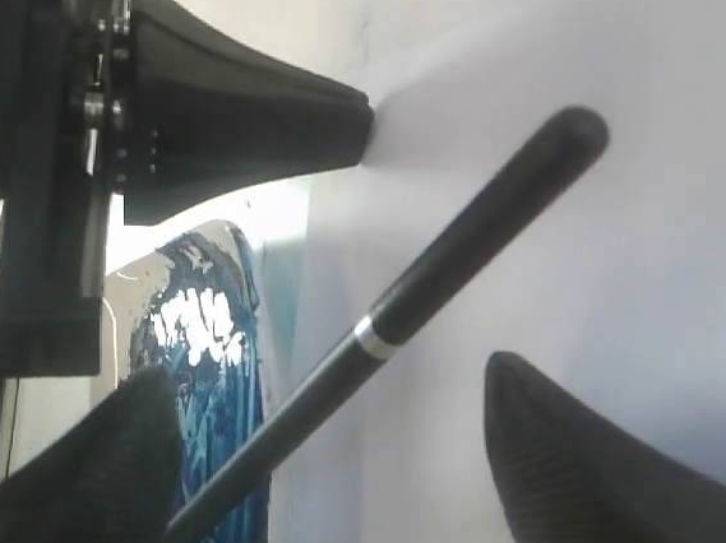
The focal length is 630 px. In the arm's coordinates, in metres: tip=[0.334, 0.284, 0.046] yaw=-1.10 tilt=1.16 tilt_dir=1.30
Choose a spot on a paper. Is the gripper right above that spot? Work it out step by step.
Paper: at (586, 278)
Where the gripper would land: (492, 421)
Gap right in the image ~ 0.028 m
Gap up in the image ~ 0.027 m
Image right, in the arm's axes = (cos(yaw), sin(yaw)) = (cos(-1.10), sin(-1.10)) = (0.454, -0.891)
Image up, in the arm's axes = (-sin(yaw), cos(yaw)) = (0.891, 0.454)
Move = gap right * image right + gap up * image up = 0.028 * (0.454, -0.891) + 0.027 * (0.891, 0.454) = (0.037, -0.013) m
Target = tip + move = (0.334, 0.284) + (0.037, -0.013) = (0.371, 0.271) m
Length of the move = sqrt(0.037**2 + (-0.013)**2) = 0.039 m
Lined up (within 0.02 m)? 0.039 >= 0.02, so no
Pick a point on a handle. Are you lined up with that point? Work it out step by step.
Handle: at (444, 259)
Where the gripper would land: (492, 421)
Gap right in the image ~ 0.030 m (measured in the arm's xy plane; from this camera angle, the point appears left of the landing spot)
Gap up in the image ~ 0.025 m
Image right, in the arm's axes = (cos(yaw), sin(yaw)) = (cos(-1.10), sin(-1.10)) = (0.454, -0.891)
Image up, in the arm's axes = (-sin(yaw), cos(yaw)) = (0.891, 0.454)
Move = gap right * image right + gap up * image up = 0.030 * (0.454, -0.891) + 0.025 * (0.891, 0.454) = (0.036, -0.015) m
Target = tip + move = (0.334, 0.284) + (0.036, -0.015) = (0.370, 0.269) m
Length of the move = sqrt(0.036**2 + (-0.015)**2) = 0.039 m
Lined up (within 0.02 m)? 0.039 >= 0.02, so no
